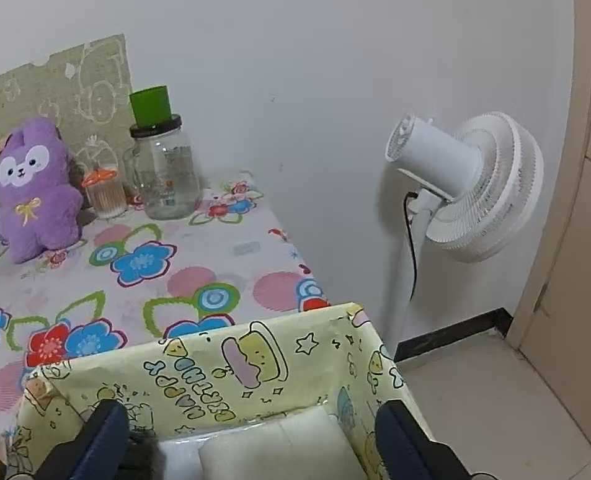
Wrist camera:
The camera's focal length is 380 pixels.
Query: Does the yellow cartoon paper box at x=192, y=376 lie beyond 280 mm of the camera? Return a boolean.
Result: False
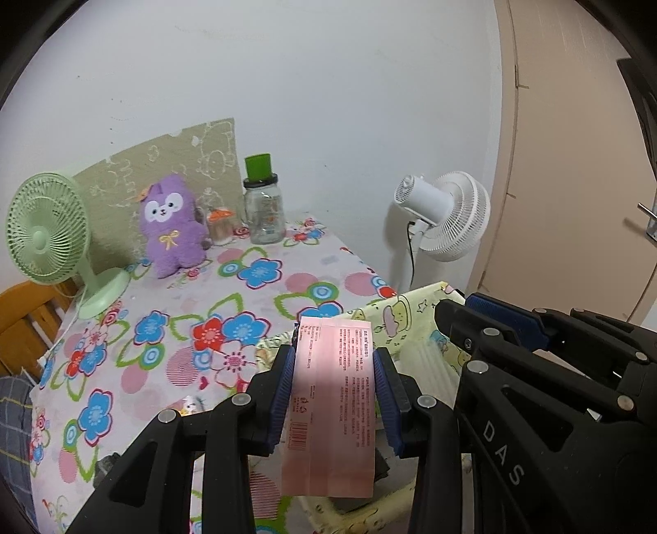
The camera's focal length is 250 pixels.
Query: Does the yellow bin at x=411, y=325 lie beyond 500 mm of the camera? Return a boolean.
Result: False
